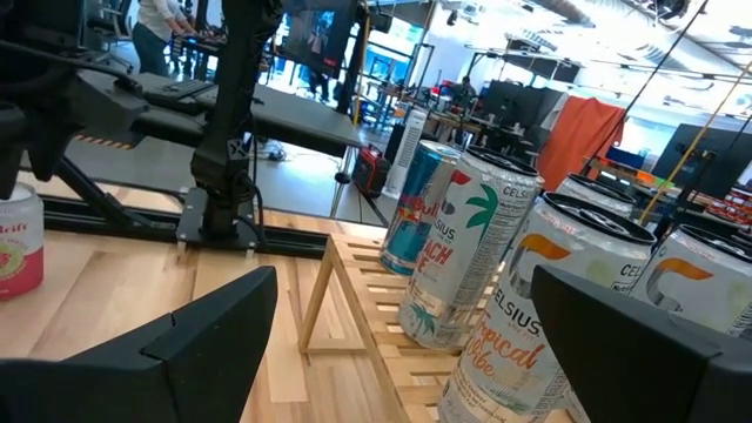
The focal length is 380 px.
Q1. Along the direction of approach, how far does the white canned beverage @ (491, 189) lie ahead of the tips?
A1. roughly 14.9cm

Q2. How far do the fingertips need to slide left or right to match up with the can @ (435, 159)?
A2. 4.7cm right

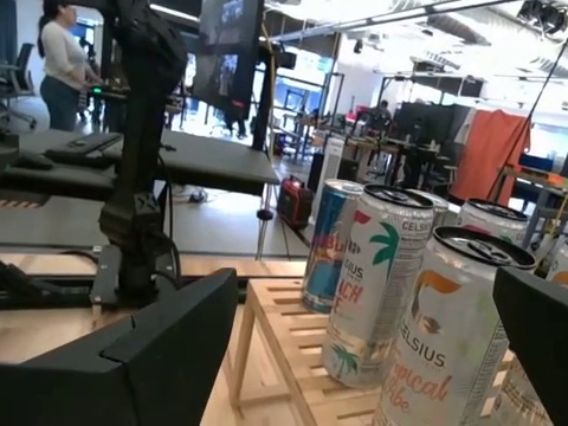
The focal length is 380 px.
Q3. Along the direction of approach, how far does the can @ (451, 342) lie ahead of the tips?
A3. roughly 6.3cm

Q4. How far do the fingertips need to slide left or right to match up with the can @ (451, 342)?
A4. 4.9cm right

